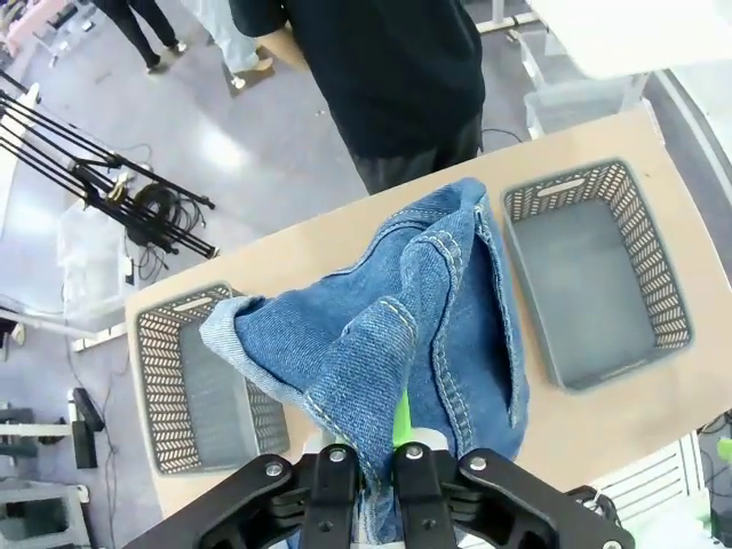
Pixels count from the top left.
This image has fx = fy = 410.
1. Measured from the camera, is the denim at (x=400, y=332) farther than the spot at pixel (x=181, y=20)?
No
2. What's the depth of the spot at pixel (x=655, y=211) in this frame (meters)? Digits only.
0.605
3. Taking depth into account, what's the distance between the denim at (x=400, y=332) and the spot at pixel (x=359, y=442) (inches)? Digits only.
1.3
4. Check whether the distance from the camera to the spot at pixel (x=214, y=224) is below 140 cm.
No
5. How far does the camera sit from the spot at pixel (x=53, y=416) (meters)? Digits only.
1.931
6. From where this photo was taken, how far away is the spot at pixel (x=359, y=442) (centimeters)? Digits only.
10.6
